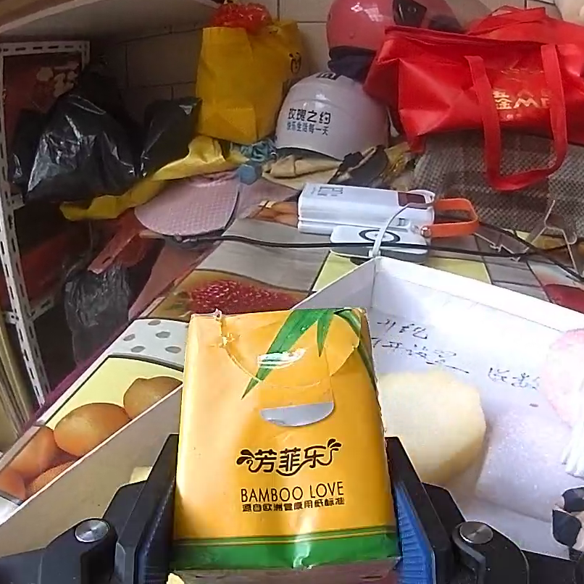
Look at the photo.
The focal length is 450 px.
Question: Not the pixel distance, the real one: how far is the yellow tissue pack near (284, 447) from the white tray near (433, 280)?
1) 225 millimetres
2) 153 millimetres
3) 331 millimetres
4) 488 millimetres
Answer: 1

Question: Between the yellow tissue pack and the white tray, what's closest to the camera?
1) the yellow tissue pack
2) the white tray
Answer: 1

Question: Measured side to side, is the yellow tissue pack larger than 100 millimetres?
1) Yes
2) No
Answer: 2

